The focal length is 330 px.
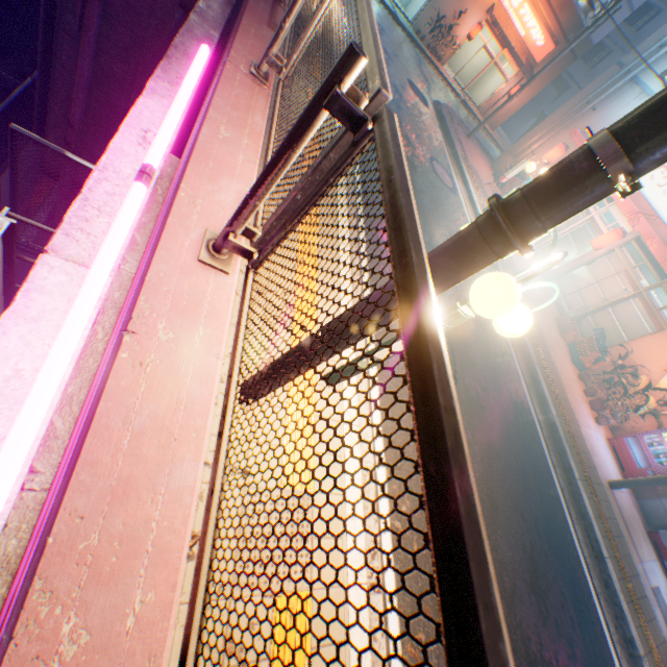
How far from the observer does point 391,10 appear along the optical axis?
1831cm

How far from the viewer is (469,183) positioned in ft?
40.9

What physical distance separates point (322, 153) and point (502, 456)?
5.99 m

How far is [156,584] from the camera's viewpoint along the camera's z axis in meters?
1.24

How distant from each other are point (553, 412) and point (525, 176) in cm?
1260

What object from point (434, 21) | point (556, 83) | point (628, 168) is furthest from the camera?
point (556, 83)

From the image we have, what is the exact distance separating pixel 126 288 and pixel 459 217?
10.1 metres

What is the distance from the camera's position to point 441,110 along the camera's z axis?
15250 millimetres

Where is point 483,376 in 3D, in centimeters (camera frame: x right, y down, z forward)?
(300, 87, 670)

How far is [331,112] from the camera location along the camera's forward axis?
1.32 metres

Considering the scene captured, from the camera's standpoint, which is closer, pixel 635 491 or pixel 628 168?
pixel 628 168

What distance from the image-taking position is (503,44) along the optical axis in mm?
20500

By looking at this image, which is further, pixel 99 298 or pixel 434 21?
pixel 434 21

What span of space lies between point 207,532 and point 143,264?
1.61 m

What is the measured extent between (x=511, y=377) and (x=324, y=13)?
735cm

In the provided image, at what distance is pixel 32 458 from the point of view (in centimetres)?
173

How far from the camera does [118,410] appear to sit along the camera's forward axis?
4.58 feet

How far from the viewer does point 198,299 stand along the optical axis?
73.2 inches

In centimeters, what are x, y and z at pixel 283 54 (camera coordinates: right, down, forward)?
(-55, -308, 368)

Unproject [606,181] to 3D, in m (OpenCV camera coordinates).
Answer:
(0.91, -0.51, 1.11)

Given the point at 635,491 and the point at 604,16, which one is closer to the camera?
the point at 635,491

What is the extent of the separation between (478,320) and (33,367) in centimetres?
786

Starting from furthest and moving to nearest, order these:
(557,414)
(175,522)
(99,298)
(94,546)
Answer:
(557,414)
(99,298)
(175,522)
(94,546)
